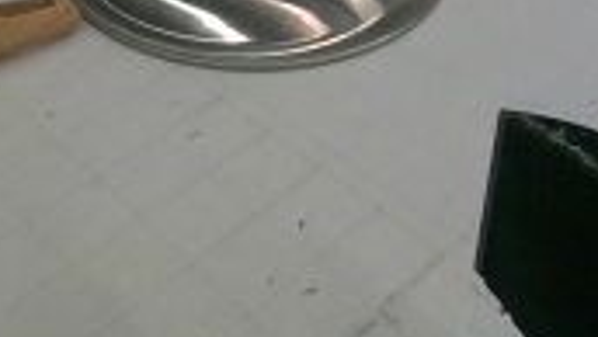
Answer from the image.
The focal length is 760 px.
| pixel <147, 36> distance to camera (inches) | 9.5 |
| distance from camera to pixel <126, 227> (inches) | 7.6 |
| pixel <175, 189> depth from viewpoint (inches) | 8.0 |
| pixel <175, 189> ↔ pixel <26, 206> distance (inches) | 1.6 |
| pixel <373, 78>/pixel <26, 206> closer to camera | pixel <26, 206> |
